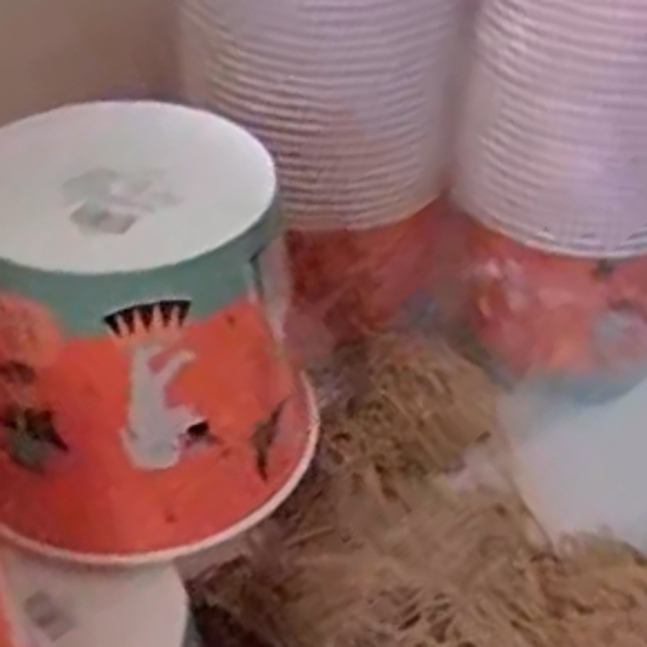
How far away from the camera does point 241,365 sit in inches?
20.04

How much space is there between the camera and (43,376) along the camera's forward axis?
0.484 meters

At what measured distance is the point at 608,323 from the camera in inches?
30.74

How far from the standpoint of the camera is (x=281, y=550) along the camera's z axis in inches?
26.20

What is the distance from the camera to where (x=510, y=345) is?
0.775 metres

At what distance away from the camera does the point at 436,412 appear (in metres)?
0.733

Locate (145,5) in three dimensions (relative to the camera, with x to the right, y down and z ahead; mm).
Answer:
(-100, -179, 701)

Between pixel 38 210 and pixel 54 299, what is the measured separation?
0.048 metres

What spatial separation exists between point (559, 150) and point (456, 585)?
0.255 meters

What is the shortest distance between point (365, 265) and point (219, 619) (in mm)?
231

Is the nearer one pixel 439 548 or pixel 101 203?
pixel 101 203

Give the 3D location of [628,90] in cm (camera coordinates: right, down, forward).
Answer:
(16.8, -12.9, 66.8)

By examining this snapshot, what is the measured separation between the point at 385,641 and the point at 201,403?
0.190 m

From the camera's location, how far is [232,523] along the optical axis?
0.541 metres

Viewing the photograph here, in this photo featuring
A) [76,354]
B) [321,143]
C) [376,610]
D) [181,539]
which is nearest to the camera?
[76,354]

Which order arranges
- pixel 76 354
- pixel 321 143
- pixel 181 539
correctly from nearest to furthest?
pixel 76 354 → pixel 181 539 → pixel 321 143

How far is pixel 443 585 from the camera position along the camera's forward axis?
627mm

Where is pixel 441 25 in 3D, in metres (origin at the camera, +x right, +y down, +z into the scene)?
(0.066, -0.166, 0.681)

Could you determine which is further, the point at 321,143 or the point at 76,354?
the point at 321,143

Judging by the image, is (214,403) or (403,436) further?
(403,436)

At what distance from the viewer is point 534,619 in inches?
24.24

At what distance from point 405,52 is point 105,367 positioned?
0.298 metres

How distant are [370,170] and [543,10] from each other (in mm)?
140
